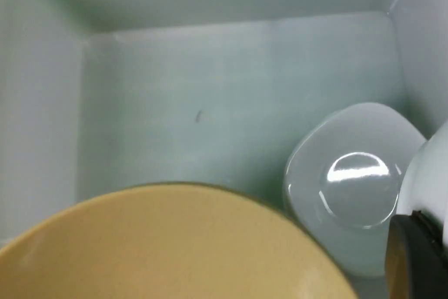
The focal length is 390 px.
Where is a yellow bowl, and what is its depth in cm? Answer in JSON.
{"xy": [182, 240], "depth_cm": 22.8}
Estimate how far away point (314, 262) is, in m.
0.214
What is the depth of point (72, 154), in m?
0.392
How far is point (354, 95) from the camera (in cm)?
42.0
